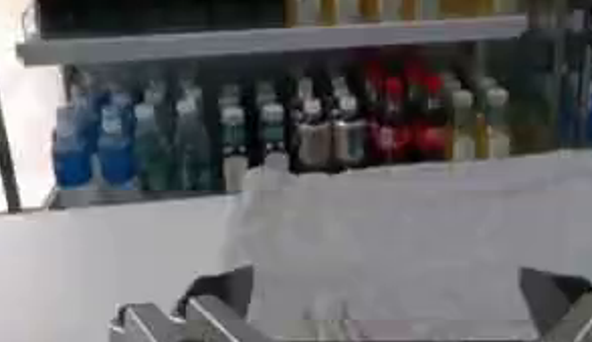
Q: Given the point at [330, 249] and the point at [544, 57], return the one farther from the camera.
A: point at [544, 57]
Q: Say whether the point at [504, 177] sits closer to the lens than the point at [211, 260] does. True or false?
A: false
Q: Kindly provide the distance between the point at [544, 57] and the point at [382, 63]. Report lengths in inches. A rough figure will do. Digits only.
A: 13
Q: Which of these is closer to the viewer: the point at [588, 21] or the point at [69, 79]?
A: point at [588, 21]
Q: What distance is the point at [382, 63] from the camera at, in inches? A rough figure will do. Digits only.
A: 53
